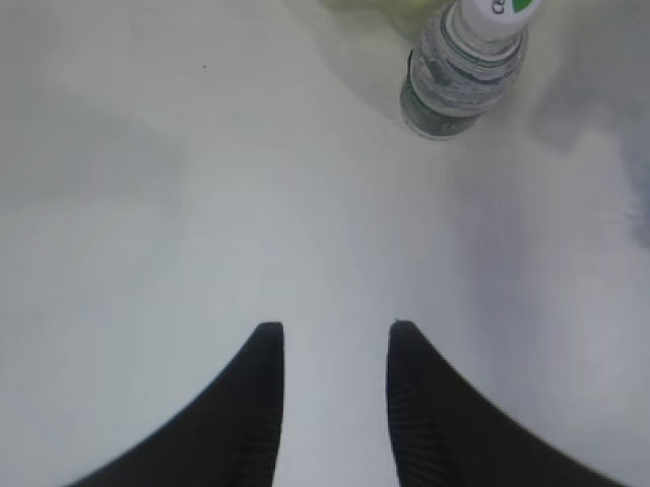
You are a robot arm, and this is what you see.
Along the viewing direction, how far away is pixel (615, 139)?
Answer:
377 millimeters
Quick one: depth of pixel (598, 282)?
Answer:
375 millimeters
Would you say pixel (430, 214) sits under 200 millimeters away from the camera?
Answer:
Nope
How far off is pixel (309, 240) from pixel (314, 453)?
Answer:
164 millimeters
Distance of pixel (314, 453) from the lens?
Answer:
388 millimeters
